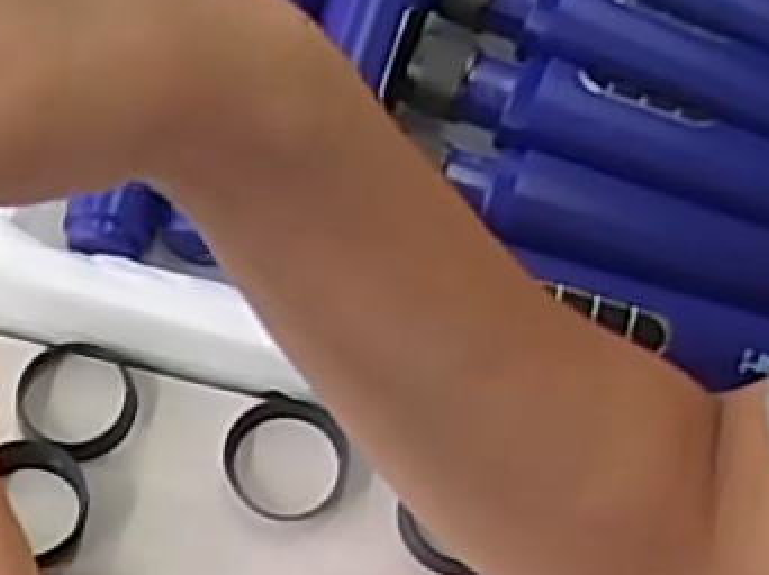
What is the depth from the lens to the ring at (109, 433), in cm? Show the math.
Edge pixels: (15, 403), (140, 403)
Physical size across the line of sight ≈ 4.5 cm
Apparent size = 140 − 15 = 125 px
Focal length ≈ 1250 px
Depth = focal length × physical size ÷ apparent size = 1250 × 4.5 ÷ 125 = 45.0 cm
